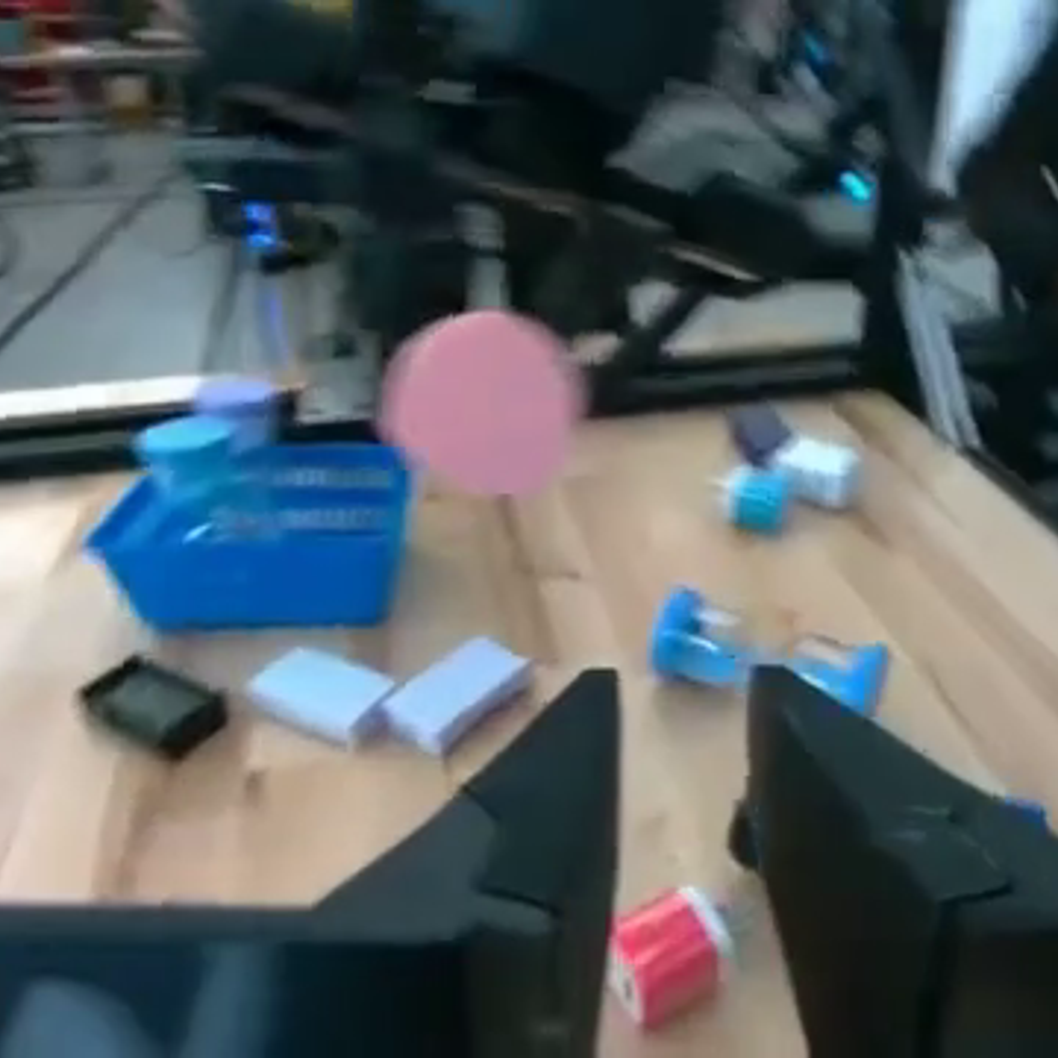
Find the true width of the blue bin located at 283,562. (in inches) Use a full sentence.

The blue bin located at 283,562 is approximately 3.6 inches in width.

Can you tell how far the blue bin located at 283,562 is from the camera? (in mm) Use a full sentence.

From where the picture was taken, the blue bin located at 283,562 is about 472 millimetres away.

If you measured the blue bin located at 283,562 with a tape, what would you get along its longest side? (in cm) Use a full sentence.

The maximum extent of the blue bin located at 283,562 is roughly 15.7 centimetres.

